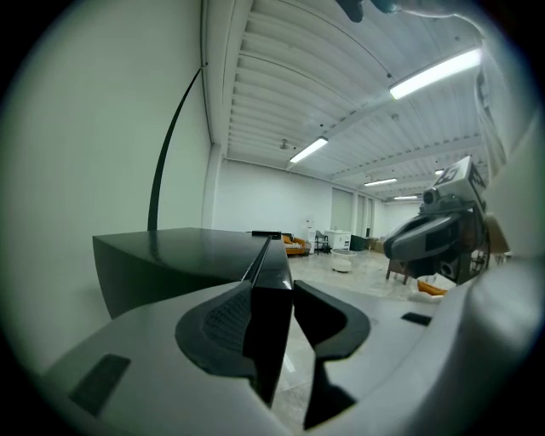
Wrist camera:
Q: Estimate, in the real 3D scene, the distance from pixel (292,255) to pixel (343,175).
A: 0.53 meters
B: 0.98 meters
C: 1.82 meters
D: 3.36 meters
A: D: 3.36 meters
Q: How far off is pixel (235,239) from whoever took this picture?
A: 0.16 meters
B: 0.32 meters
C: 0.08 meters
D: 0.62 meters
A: B: 0.32 meters
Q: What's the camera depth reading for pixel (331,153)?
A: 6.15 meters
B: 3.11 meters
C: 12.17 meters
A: B: 3.11 meters
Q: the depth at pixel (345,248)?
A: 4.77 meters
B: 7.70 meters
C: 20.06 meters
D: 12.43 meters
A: A: 4.77 meters
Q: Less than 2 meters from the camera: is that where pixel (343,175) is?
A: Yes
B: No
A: B: No
